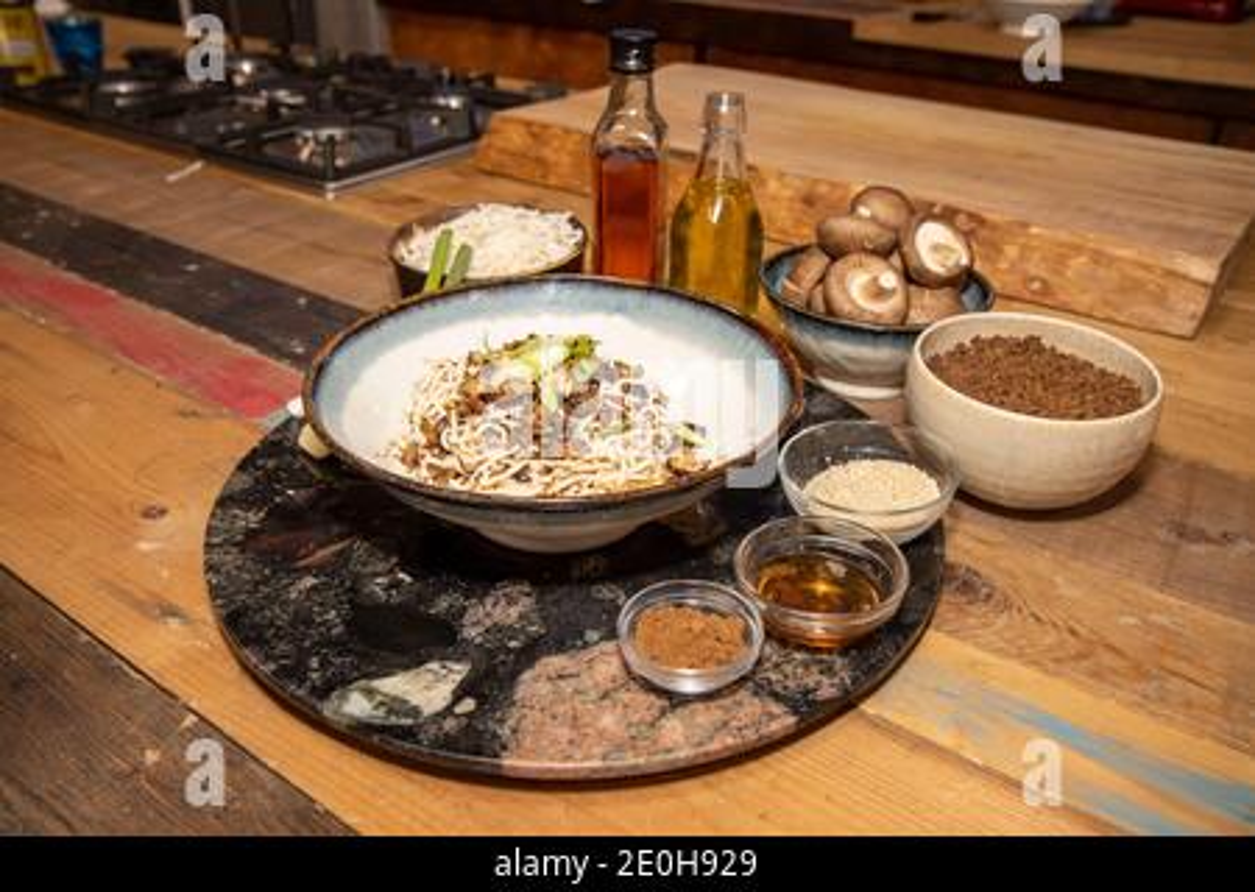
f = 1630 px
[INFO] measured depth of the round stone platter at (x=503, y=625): 0.732 metres
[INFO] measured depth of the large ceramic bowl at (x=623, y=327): 0.859 metres
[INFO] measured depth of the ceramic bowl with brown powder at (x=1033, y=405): 0.826 metres
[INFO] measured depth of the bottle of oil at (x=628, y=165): 1.019 metres
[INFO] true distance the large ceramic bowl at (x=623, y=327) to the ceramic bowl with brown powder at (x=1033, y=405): 0.215 metres
